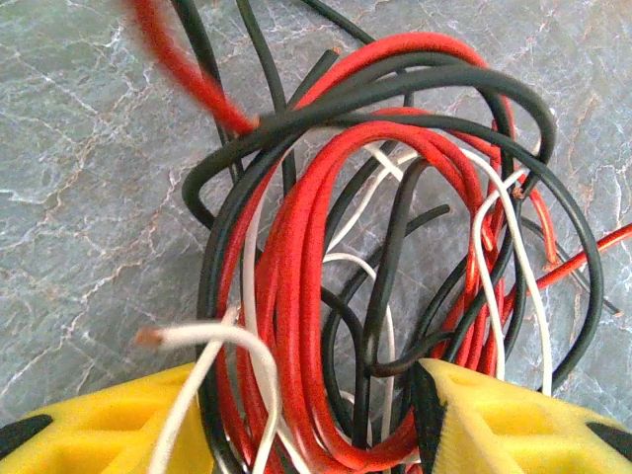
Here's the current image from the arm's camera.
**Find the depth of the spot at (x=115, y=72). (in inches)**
Roughly 4.1 inches.

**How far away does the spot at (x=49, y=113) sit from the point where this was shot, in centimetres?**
Its depth is about 9.5 centimetres.

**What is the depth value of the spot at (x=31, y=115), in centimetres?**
9.3 centimetres, roughly.

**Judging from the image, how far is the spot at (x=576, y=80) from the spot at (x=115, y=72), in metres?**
Around 0.227 metres.

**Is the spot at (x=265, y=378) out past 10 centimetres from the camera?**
No

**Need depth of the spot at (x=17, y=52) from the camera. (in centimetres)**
It's 9.6 centimetres away.

